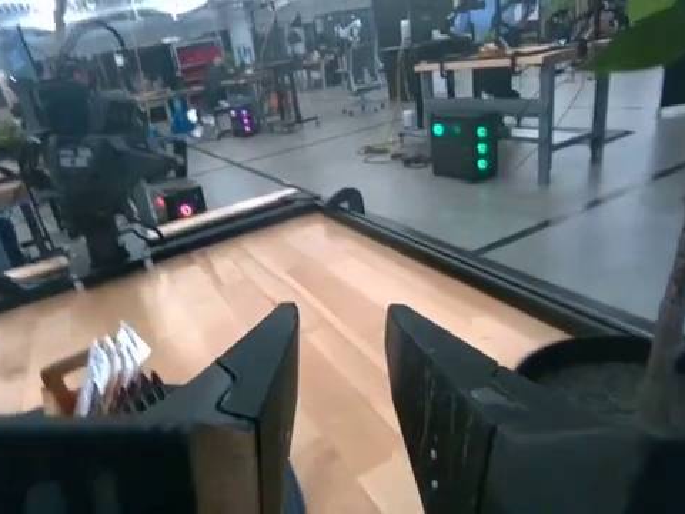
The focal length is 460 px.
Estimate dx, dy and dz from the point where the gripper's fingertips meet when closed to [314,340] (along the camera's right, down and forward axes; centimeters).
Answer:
(-3.0, 6.8, 36.8)

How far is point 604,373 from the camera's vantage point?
382 millimetres

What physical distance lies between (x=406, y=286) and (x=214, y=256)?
1.065ft

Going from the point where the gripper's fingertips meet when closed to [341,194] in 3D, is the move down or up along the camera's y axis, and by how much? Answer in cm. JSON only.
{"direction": "up", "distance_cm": 12.7}

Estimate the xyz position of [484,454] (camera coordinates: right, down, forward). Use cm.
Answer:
(1.9, 2.6, 6.3)

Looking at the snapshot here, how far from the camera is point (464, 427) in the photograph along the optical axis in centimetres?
6.8

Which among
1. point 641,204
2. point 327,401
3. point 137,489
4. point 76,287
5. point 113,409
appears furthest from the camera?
point 641,204

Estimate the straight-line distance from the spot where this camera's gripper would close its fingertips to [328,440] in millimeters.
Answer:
272

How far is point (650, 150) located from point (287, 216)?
384.6cm

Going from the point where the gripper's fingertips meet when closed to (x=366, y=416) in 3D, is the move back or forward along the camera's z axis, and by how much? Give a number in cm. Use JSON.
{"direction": "forward", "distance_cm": 26.4}

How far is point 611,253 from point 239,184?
2794 mm

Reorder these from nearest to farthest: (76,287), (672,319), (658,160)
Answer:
(672,319) < (76,287) < (658,160)

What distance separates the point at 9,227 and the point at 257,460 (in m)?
2.439

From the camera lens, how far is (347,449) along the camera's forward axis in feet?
1.129

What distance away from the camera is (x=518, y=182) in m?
3.480

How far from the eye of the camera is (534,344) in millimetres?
434

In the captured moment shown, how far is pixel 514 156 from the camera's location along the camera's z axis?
4.087 m

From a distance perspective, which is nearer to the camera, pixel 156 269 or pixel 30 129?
pixel 30 129

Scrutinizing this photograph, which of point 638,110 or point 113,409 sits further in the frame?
point 638,110

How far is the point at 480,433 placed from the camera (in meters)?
0.063

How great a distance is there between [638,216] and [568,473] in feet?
10.341

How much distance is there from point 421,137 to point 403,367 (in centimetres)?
462.3

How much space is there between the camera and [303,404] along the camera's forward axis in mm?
392

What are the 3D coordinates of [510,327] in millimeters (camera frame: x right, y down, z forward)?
(161, 68, 463)

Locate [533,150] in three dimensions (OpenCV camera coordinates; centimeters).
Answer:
(163.8, -92.2, 416.0)

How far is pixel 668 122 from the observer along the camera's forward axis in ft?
14.256

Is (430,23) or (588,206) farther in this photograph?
(430,23)
